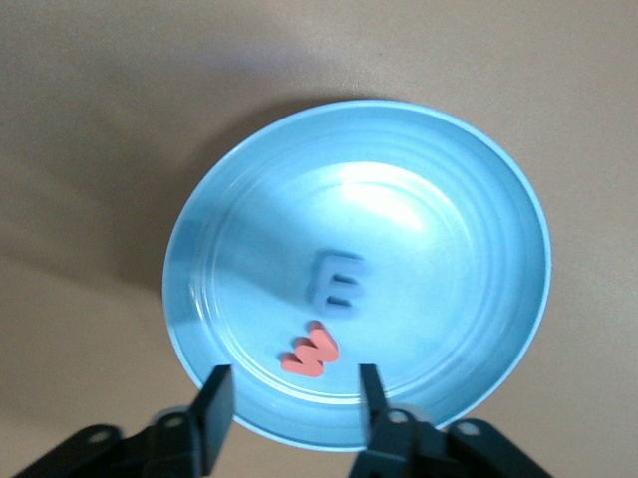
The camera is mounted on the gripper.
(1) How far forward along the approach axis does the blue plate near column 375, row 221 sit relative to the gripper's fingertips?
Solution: roughly 48 mm
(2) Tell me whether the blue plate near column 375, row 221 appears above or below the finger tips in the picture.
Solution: above
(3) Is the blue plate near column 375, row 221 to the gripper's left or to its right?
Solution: right
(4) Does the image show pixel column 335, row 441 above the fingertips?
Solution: no
